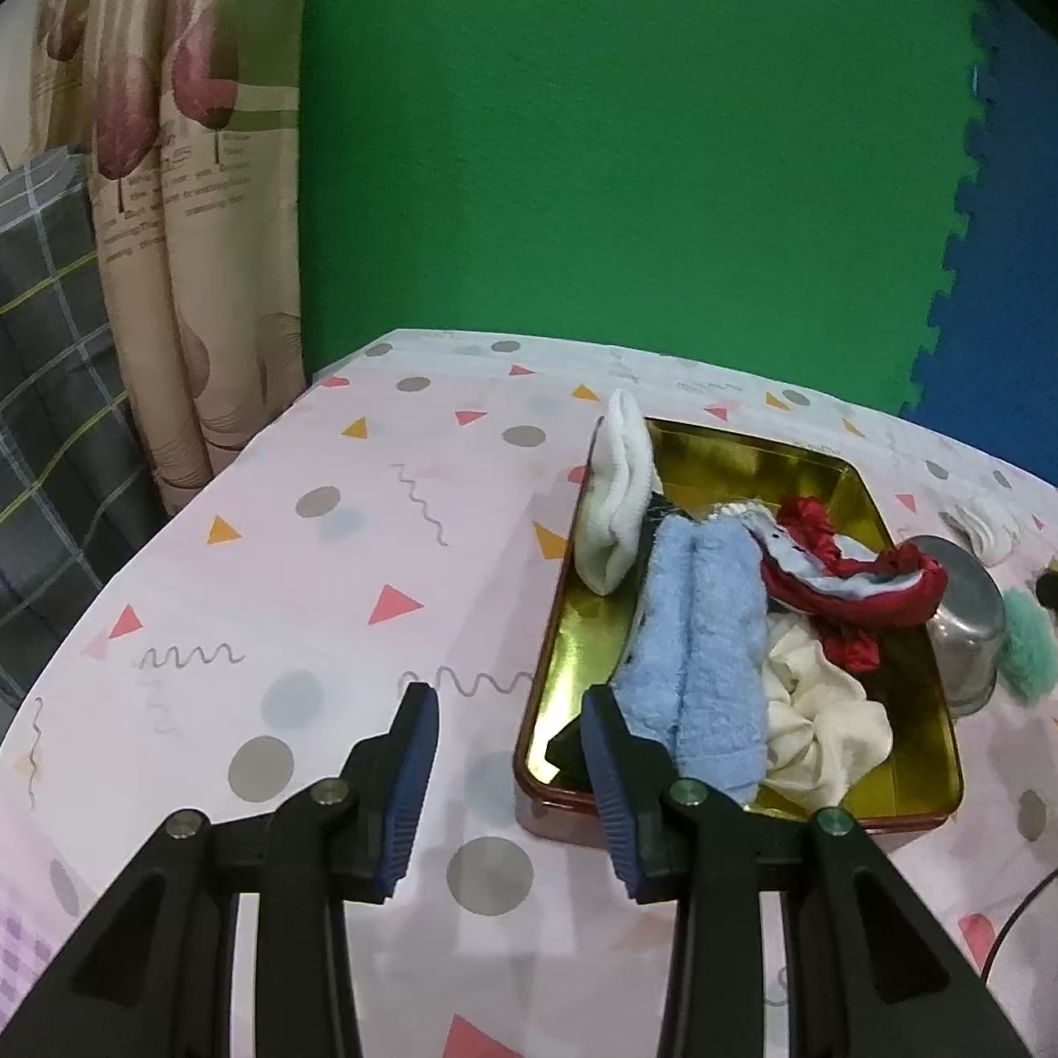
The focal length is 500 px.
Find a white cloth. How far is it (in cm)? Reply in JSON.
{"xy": [622, 472], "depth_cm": 22.4}
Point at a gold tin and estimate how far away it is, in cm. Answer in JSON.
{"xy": [703, 472], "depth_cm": 30.8}
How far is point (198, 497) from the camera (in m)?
0.324
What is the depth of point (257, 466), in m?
0.350
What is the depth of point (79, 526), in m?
0.472
